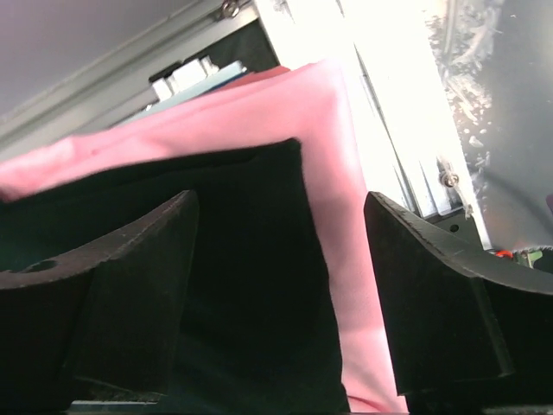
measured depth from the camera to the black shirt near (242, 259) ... 19.5 centimeters.
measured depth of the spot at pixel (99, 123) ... 26.6 centimeters.
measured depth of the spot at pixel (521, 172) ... 25.0 centimeters.
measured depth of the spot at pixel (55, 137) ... 27.0 centimeters.
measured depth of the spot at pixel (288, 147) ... 17.1 centimeters.
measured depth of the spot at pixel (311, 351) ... 20.2 centimeters.
